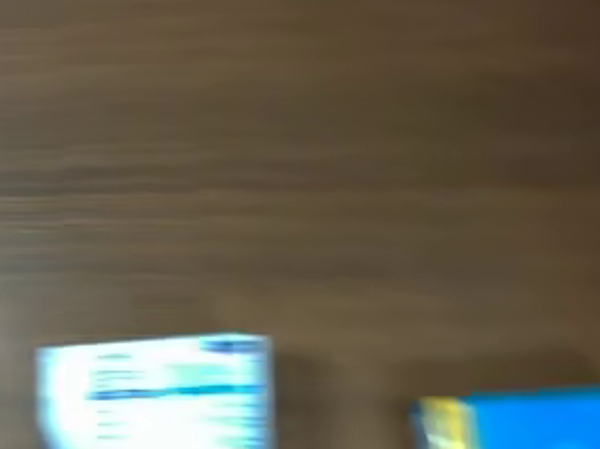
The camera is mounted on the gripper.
Operator: Which is nearest the camera out of the point at [232, 354] and the point at [100, 64]?
Robot: point at [232, 354]
Operator: How far are the blue box at [556, 443] and the point at [473, 428] from each other (m)? A rough figure will do.
Robot: 0.03
Operator: I want to know how far the point at [448, 437] is from the point at [558, 244]. (in m) A rough figure will do.
Robot: 0.10
Operator: Please tell me the depth of the point at [408, 70] as seen from the camera. (in m) A rough figure will do.
Robot: 0.34
Operator: Camera-to-blue box at [556, 443] range (m)? A rough figure will do.
Robot: 0.27
Operator: what depth is the point at [448, 437] at
(in m) A rough figure will do.
Robot: 0.27
Operator: What's the distance from my viewpoint to the point at [236, 399] (m)? A rough figure will do.
Robot: 0.25
Operator: How far is the point at [408, 70] away from the point at [100, 64] (m)? A rough figure will do.
Robot: 0.15
